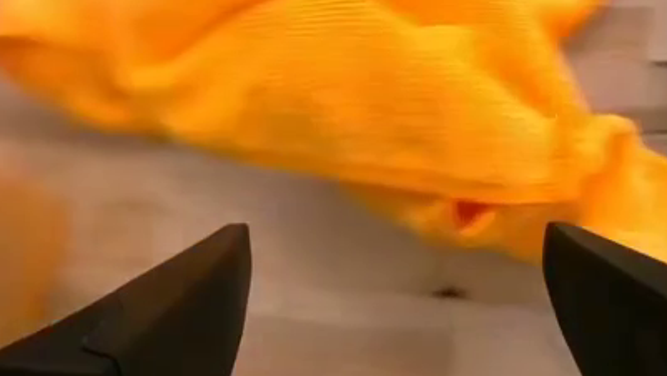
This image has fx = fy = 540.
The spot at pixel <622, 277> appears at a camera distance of 7.9 cm.
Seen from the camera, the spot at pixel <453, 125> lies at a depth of 15.5 cm.
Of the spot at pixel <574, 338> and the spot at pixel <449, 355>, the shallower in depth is the spot at pixel <574, 338>.
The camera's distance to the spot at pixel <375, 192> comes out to 17.6 cm.
